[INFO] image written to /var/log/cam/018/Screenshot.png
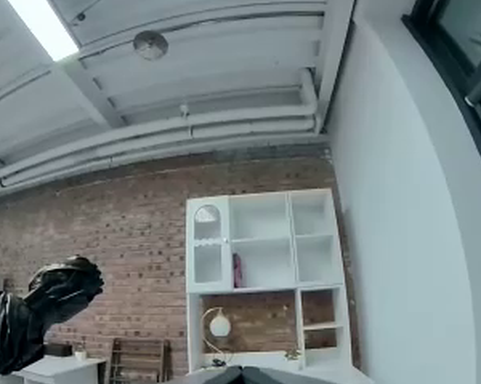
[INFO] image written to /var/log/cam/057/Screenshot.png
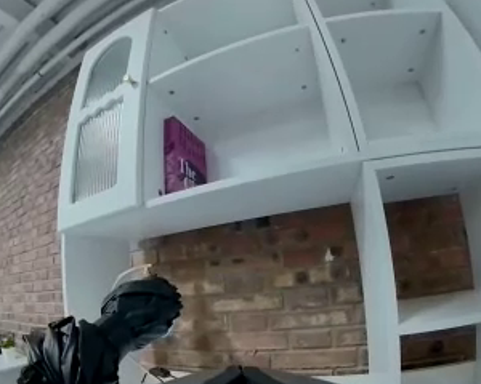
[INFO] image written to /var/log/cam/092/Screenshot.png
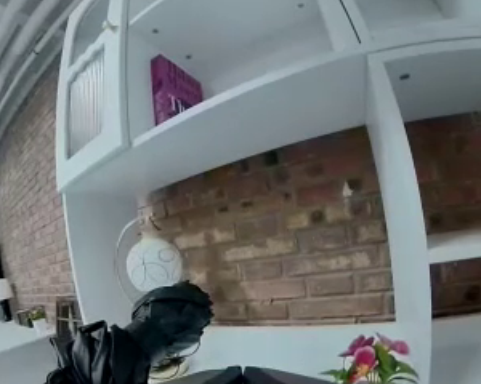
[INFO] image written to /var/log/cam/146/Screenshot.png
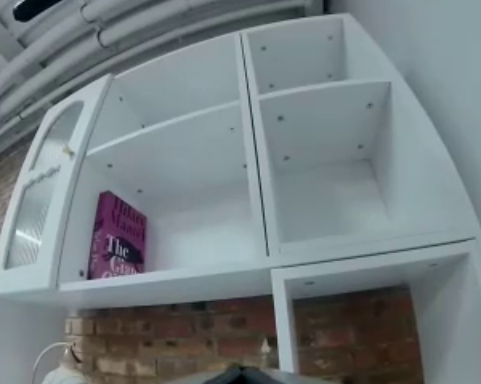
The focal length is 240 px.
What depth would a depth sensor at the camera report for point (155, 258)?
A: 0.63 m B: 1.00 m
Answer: A
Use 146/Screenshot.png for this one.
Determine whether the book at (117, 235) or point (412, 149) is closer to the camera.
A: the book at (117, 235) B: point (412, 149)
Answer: B
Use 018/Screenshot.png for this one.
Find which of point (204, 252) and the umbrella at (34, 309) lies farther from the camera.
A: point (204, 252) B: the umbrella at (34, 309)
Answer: A
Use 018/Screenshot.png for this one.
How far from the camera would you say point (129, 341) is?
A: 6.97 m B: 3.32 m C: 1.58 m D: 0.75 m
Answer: C
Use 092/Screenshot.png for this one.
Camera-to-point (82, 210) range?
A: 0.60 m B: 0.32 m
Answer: A
